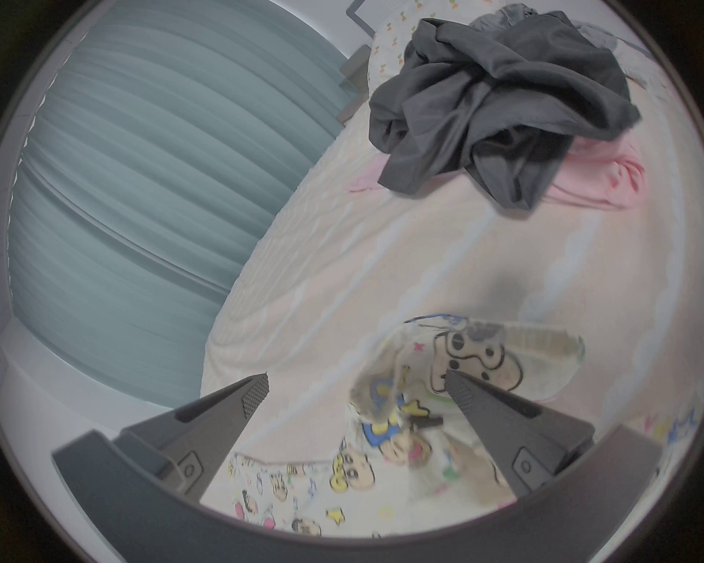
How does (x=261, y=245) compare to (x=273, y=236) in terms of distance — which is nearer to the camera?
(x=273, y=236)

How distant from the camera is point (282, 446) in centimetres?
18.9

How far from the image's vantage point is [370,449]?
0.112 m

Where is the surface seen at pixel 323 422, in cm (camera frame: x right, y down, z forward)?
(-2.9, 14.4, 16.6)

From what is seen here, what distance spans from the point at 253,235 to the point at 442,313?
1.181 meters

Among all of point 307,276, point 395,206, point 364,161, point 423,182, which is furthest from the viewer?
point 364,161

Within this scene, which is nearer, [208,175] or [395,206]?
[395,206]

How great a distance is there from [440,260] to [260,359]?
34.6cm

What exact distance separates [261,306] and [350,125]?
2.455ft

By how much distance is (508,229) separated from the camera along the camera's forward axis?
12.0 cm

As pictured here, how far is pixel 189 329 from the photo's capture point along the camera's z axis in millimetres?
1102

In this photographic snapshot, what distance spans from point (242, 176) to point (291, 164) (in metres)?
0.290

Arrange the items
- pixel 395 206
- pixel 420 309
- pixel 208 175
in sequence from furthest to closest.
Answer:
pixel 208 175
pixel 395 206
pixel 420 309

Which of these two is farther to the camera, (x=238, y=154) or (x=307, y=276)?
(x=238, y=154)

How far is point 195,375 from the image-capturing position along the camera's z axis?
50.58 inches

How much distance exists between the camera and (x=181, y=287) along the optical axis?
96.6cm

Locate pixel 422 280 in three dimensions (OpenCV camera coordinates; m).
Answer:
(0.063, -0.001, 0.160)

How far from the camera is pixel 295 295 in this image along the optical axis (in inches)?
12.48

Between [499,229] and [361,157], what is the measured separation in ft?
1.208

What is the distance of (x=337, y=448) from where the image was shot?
14.0 centimetres

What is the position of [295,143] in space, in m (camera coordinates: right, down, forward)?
(-0.323, -0.801, 0.925)

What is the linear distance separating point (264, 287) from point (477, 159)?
0.503m

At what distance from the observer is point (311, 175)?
0.698m
